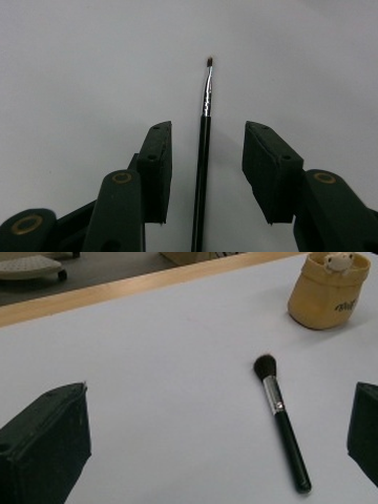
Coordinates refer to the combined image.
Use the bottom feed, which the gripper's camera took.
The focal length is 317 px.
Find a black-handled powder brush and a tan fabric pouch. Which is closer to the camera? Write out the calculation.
Black-handled powder brush: pixel (281, 420), depth ~ 27.5 cm
Tan fabric pouch: pixel (323, 289), depth ~ 36.8 cm
Depths: 27.5 < 36.8
Closer: black-handled powder brush
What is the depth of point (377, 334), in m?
0.398
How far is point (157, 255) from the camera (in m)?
2.147
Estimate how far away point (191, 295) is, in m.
0.463
